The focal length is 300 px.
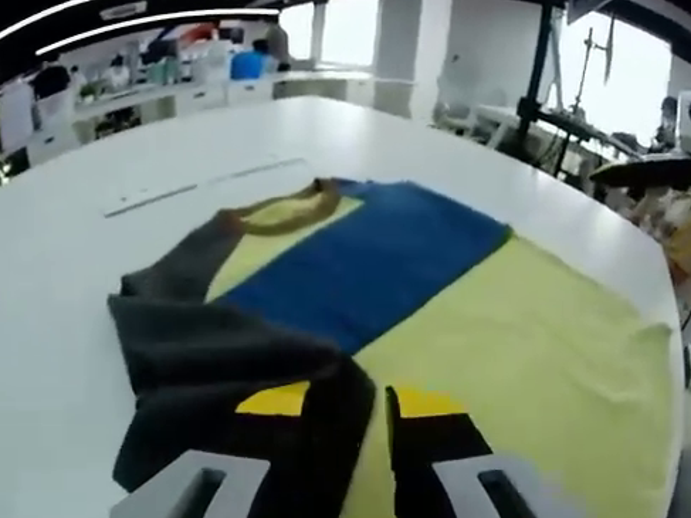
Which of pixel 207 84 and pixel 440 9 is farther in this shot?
pixel 440 9

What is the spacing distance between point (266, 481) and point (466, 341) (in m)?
0.159

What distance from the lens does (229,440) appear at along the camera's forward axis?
0.068m

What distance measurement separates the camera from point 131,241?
0.784 ft

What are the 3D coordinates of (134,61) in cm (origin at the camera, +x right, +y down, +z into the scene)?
(-401.8, -372.8, 371.0)

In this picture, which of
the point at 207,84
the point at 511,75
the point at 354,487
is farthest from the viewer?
the point at 511,75

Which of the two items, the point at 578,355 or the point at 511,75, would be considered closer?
the point at 578,355

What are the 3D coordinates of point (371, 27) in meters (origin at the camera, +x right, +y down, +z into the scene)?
(0.424, -3.946, 4.030)

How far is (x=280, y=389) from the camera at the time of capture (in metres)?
0.103

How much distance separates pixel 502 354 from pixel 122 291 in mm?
271

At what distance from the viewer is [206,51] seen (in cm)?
174.3

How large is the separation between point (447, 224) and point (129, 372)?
0.290 m

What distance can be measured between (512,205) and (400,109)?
3854 millimetres

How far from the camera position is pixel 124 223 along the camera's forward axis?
264 millimetres

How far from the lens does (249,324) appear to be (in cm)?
15.9

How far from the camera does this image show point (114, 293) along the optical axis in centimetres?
18.5

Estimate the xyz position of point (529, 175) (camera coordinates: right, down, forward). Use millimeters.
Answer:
(366, -167, 503)

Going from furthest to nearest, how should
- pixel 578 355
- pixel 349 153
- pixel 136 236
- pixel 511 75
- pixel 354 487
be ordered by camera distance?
pixel 511 75 → pixel 349 153 → pixel 136 236 → pixel 578 355 → pixel 354 487

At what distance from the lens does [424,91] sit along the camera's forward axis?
144.53 inches

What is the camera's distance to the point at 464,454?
6.1 centimetres

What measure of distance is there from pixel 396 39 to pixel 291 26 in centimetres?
286.6

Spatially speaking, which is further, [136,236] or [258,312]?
[136,236]

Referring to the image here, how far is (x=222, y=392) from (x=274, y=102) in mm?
952
